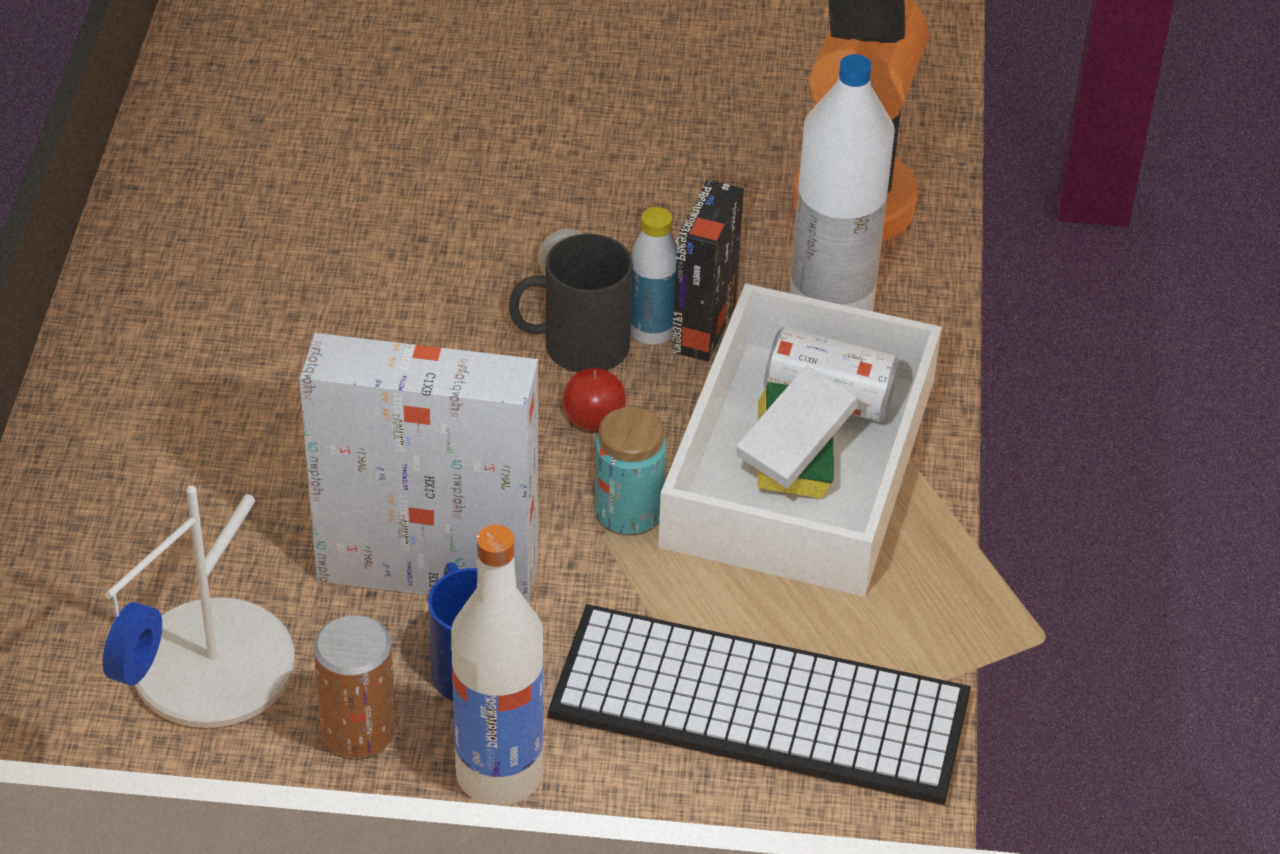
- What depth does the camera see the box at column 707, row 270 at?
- 2.70 m
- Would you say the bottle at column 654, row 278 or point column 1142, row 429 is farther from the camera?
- point column 1142, row 429
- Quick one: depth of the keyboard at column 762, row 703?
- 2.46 m
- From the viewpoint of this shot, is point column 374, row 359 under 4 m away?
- yes
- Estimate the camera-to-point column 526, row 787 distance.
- 2.39 m
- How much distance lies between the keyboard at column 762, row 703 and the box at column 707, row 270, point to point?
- 0.47 m
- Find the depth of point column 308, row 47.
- 3.13 m
